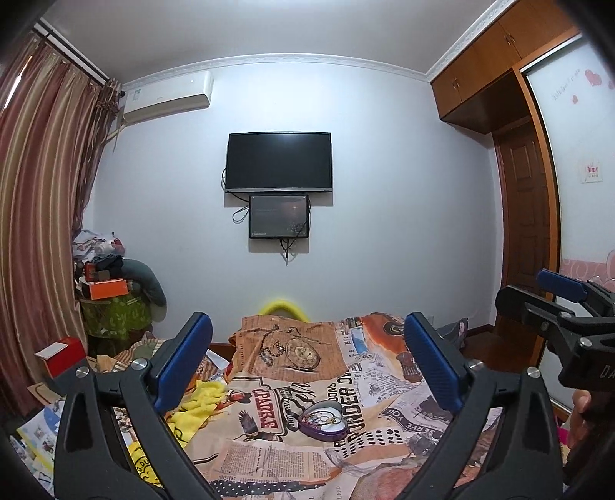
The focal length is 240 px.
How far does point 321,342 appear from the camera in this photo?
2.900 ft

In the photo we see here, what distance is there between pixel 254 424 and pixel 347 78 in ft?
7.349

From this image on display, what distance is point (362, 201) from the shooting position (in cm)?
166.5

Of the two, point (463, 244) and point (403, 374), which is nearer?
point (403, 374)

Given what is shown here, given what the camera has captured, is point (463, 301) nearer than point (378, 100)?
No

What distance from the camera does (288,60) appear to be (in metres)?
1.562

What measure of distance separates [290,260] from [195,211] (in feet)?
2.567

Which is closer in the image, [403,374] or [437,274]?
[403,374]

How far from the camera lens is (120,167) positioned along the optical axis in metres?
1.477

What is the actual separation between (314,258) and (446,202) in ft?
3.976

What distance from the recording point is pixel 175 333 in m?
1.574

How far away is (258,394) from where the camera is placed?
1.561ft

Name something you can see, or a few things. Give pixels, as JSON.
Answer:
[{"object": "printed bedspread", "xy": [269, 454]}]

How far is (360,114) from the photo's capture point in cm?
163.9

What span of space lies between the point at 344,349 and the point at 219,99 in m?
1.935

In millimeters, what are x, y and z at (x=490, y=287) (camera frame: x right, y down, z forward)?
(1815, 392, 1818)

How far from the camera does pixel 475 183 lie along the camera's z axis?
1759 mm

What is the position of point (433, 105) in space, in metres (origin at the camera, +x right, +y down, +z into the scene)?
(1.180, -1.334, 1.697)
